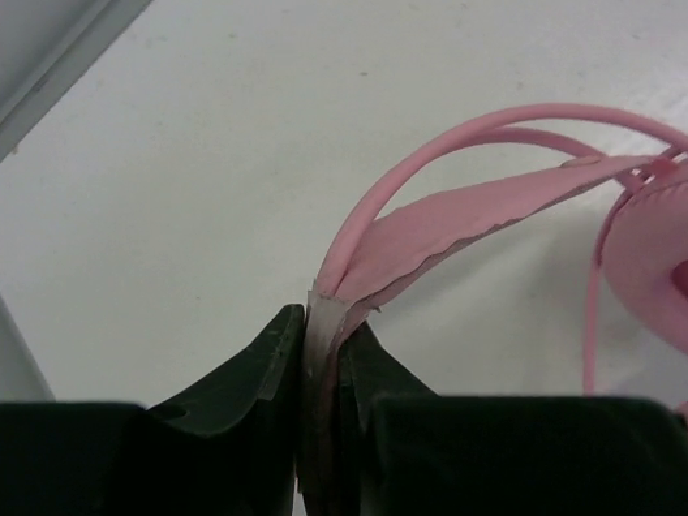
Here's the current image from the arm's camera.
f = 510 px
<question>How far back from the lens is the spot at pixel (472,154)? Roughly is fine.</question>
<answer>about 323 mm</answer>
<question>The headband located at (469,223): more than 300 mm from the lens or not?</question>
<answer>no</answer>
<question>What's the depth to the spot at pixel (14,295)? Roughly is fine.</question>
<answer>about 447 mm</answer>
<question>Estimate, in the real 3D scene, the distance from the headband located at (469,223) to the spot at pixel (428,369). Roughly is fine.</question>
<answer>about 215 mm</answer>
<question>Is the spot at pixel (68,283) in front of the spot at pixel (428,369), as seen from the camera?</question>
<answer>no</answer>
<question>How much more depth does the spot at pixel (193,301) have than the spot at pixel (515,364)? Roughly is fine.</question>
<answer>about 73 mm</answer>
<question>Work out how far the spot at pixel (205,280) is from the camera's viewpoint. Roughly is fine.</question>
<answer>about 384 mm</answer>
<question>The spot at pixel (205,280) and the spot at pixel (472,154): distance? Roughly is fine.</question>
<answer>about 213 mm</answer>
